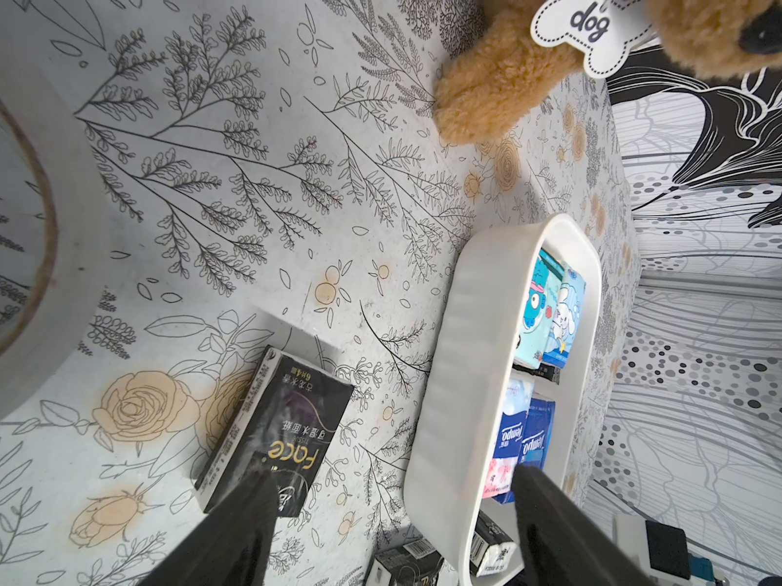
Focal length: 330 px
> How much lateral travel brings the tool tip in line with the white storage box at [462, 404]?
0.048 meters to the right.
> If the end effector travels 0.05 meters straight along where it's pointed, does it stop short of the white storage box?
Yep.
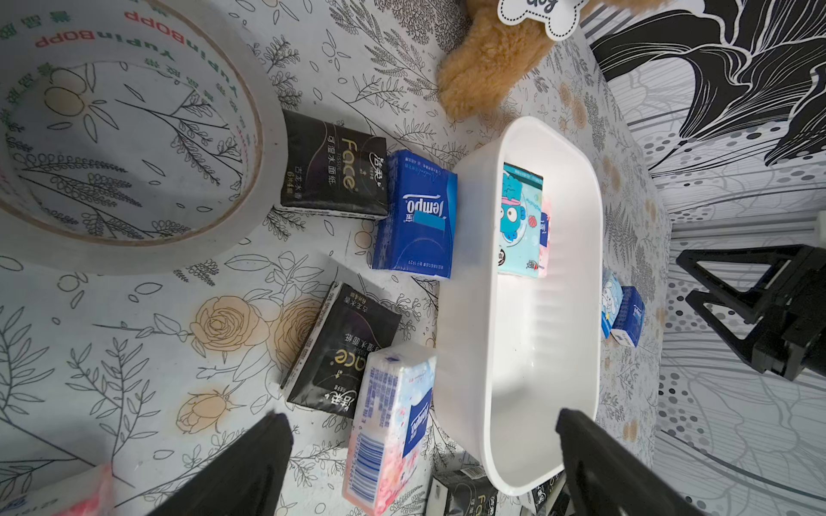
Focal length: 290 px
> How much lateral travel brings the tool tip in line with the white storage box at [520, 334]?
0.107 meters to the right.
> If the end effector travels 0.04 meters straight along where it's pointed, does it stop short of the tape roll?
Yep.
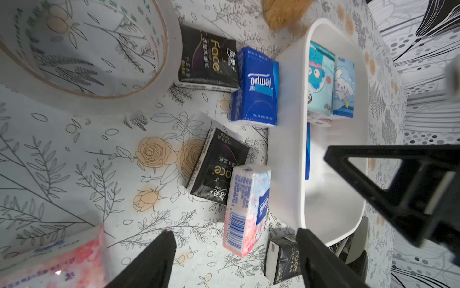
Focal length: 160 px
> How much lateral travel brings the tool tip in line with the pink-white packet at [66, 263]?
0.098 meters to the left.
